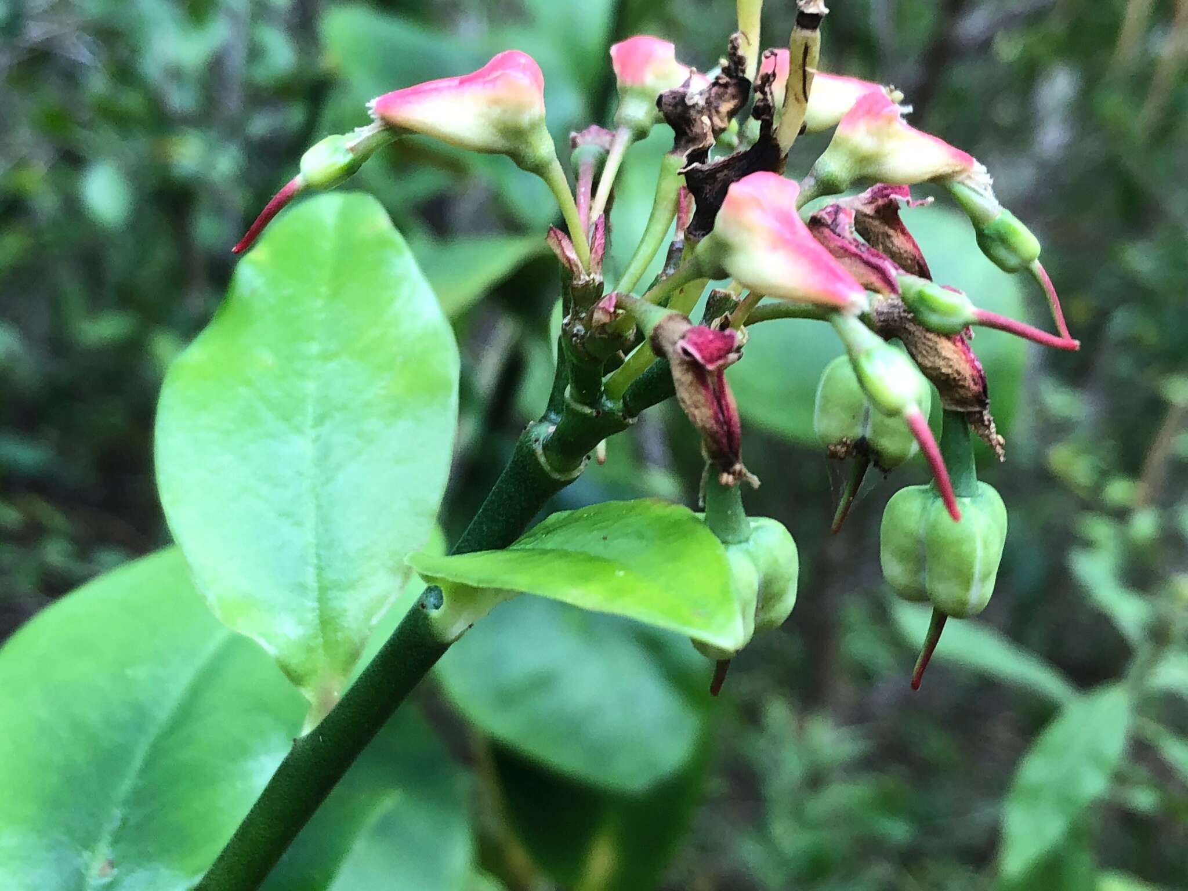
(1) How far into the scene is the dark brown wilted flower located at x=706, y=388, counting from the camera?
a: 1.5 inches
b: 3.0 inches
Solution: b
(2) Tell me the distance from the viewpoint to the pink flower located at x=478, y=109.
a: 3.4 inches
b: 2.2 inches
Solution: a
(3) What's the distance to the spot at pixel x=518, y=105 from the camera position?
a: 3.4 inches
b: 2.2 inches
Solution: a
